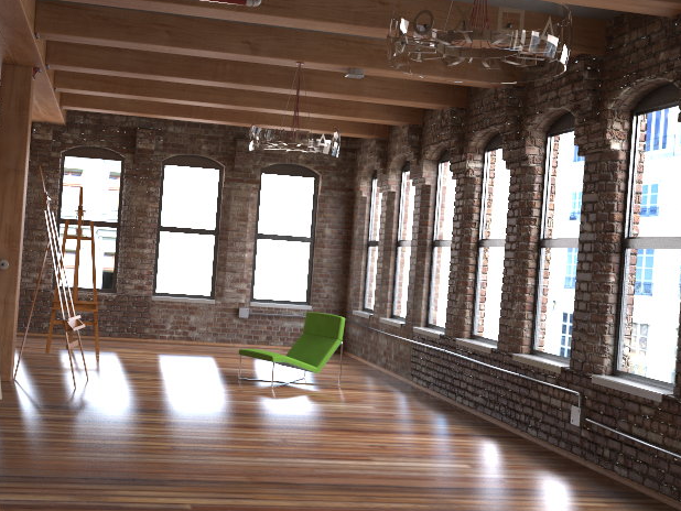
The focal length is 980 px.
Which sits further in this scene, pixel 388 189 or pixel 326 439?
pixel 388 189

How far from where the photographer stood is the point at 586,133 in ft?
25.5

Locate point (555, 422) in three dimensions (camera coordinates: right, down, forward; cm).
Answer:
(174, 135, 799)

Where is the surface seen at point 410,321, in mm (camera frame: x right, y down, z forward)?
(847, 798, 11912)

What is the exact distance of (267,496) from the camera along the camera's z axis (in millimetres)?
5703

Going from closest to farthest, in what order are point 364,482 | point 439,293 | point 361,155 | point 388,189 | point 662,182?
point 364,482 < point 662,182 < point 439,293 < point 388,189 < point 361,155

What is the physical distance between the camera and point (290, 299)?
15090mm

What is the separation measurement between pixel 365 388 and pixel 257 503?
18.2ft

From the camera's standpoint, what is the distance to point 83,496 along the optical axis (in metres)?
5.36

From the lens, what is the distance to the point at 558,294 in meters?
8.51

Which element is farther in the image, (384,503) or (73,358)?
(73,358)

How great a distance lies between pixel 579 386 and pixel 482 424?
1.59 m

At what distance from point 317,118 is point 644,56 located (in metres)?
6.52

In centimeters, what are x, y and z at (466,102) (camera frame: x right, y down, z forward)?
(133, -162, 1043)

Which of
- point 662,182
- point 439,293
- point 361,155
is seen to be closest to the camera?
point 662,182

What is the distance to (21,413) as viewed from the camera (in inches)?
304

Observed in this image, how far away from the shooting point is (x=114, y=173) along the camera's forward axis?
14472 millimetres

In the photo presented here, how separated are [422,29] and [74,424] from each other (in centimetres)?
471

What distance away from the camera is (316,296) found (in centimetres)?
1506

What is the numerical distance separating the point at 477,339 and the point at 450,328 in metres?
0.47

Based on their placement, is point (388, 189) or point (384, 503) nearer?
point (384, 503)

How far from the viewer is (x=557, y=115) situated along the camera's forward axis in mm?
8641

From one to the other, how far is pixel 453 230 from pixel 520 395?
251cm
